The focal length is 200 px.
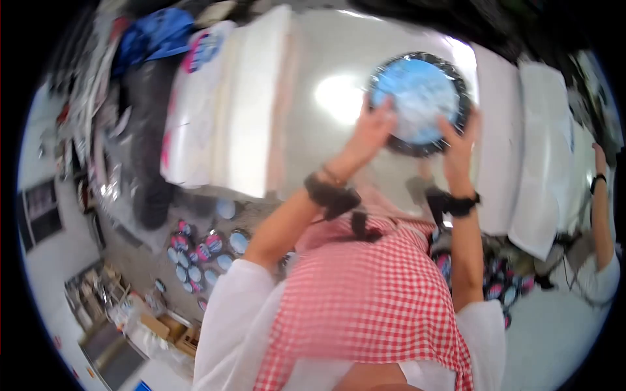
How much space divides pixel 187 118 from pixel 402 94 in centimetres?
45.9

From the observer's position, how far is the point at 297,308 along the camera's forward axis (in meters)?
0.184

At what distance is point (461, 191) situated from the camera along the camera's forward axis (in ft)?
0.902

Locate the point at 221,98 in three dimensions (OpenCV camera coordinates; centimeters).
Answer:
(-24.4, -24.2, 39.6)

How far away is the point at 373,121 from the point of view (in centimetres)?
31.0

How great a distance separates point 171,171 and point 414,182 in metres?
0.590

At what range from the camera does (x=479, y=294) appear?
0.792 ft

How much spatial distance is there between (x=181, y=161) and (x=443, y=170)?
0.553 meters

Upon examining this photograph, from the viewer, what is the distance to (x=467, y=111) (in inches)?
9.22

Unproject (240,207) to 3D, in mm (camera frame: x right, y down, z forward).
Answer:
(-514, 57, 1181)

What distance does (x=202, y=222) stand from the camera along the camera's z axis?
69.8 centimetres

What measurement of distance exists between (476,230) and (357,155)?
0.244 metres

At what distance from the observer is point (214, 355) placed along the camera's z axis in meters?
0.128

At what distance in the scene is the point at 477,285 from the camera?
248 millimetres

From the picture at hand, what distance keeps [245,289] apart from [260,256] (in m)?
0.083

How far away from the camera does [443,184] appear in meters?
0.306

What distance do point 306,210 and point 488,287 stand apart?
1566 mm

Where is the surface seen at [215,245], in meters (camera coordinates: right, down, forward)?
(-0.757, 0.332, 1.253)
